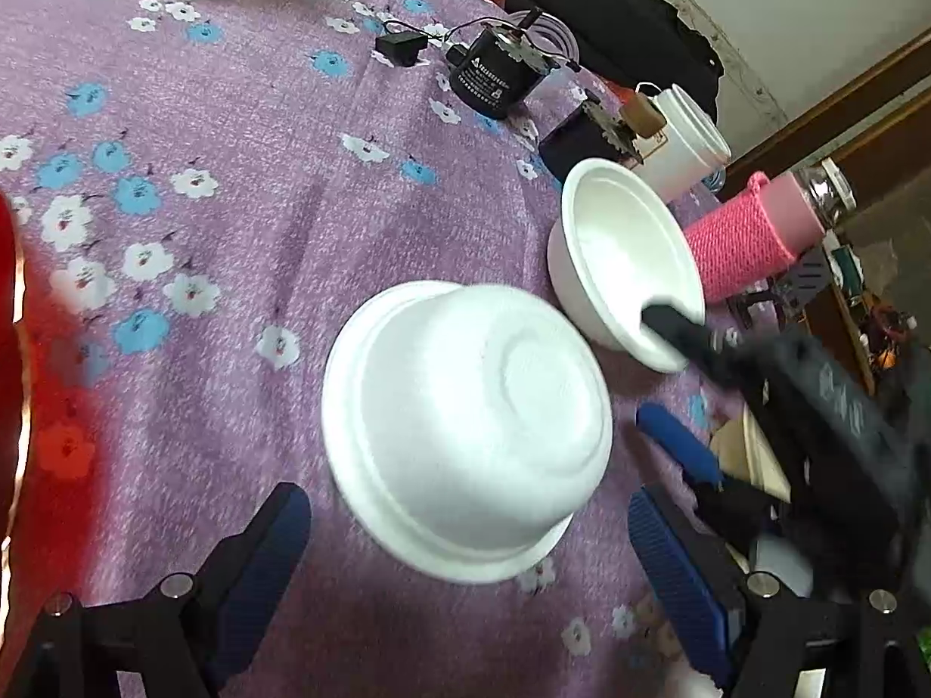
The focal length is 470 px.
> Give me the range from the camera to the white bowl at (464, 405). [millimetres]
141 millimetres
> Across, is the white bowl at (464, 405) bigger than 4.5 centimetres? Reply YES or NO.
YES
